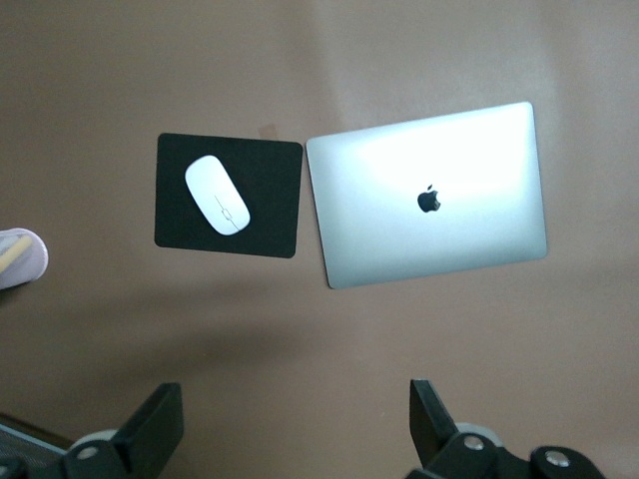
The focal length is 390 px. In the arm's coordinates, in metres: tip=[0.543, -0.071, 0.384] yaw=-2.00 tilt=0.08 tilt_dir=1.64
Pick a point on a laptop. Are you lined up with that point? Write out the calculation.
Laptop: at (426, 197)
Spot straight below the gripper: (333, 254)
Gap right in the picture ≈ 0.127 m
Gap up in the picture ≈ 0.077 m
Picture right, in the arm's axes = (cos(yaw), sin(yaw)) = (cos(-2.00), sin(-2.00)) = (-0.416, -0.909)
Picture up, in the arm's axes = (-sin(yaw), cos(yaw)) = (0.909, -0.416)
Move = gap right · picture right + gap up · picture up = 0.127 · (-0.416, -0.909) + 0.077 · (0.909, -0.416) = (0.017, -0.147) m
Target = tip + move = (0.543, -0.071) + (0.017, -0.147) = (0.560, -0.218) m
Length of the move = √(0.017² + (-0.147)²) = 0.148 m
Lined up (within 0.02 m)? 0.148 ≥ 0.02, so no
